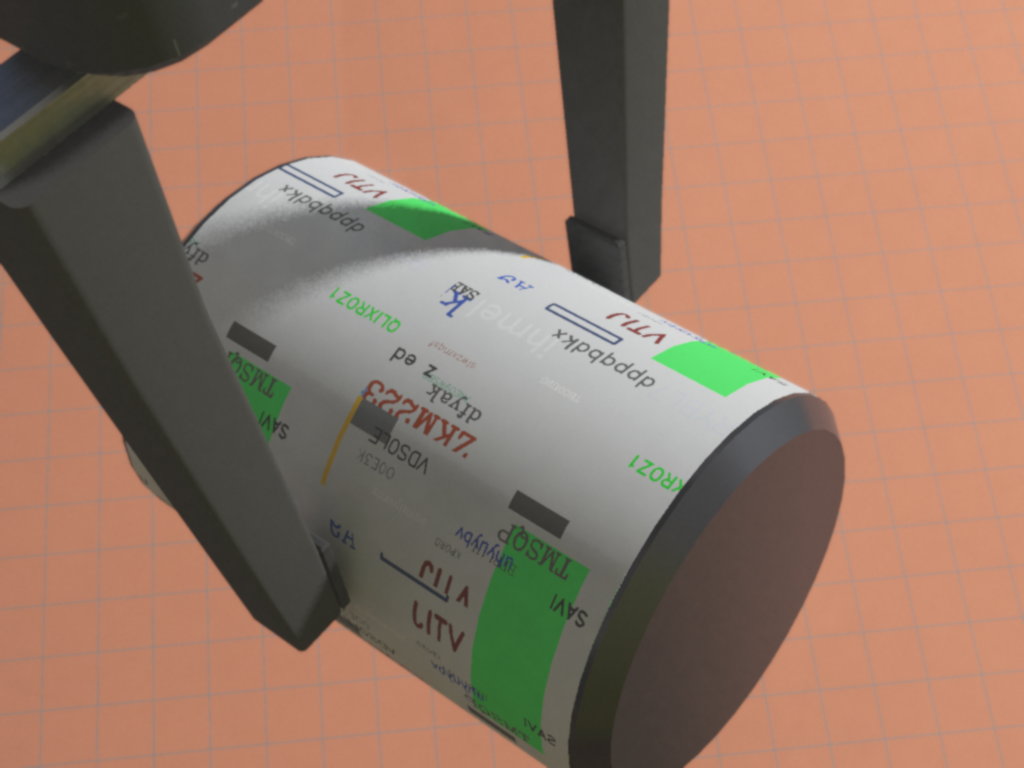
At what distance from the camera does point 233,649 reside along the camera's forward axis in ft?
1.899

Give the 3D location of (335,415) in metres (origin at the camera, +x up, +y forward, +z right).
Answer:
(-0.005, 0.265, -0.028)

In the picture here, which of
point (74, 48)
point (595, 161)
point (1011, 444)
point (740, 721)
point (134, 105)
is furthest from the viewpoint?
point (134, 105)

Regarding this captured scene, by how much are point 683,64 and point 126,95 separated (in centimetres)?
23.0

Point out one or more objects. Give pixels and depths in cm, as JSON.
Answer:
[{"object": "can", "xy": [519, 465], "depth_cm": 25.0}]

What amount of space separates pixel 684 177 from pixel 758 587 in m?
0.414

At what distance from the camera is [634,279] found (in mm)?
299

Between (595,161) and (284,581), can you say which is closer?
(284,581)

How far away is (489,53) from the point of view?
0.696 metres

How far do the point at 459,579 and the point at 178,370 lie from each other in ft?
0.211

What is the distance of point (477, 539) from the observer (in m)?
0.250

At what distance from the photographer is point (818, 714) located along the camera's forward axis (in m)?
0.570

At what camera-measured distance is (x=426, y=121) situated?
0.680 meters

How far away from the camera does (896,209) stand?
66.3 centimetres

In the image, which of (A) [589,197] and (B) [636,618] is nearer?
(B) [636,618]

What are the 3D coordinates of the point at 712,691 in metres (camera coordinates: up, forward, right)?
(-0.051, 0.278, 0.033)

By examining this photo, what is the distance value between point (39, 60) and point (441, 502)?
99 millimetres

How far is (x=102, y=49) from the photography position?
0.170m
